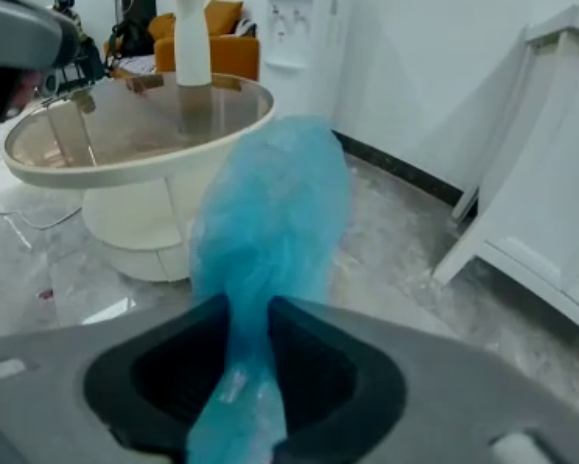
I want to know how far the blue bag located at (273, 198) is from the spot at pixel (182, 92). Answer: Roughly 0.532 m
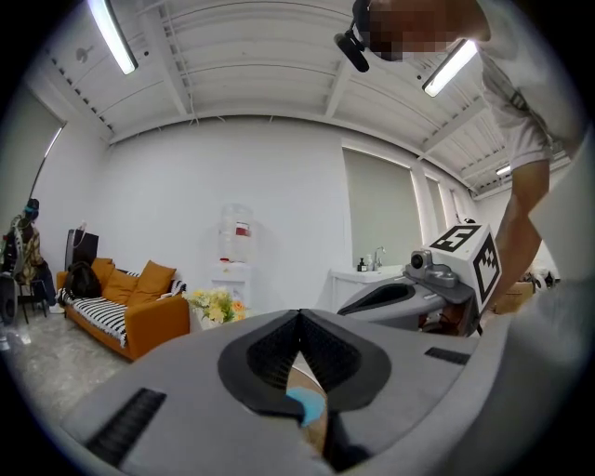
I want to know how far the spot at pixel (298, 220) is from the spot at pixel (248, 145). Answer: Roughly 1.134 m
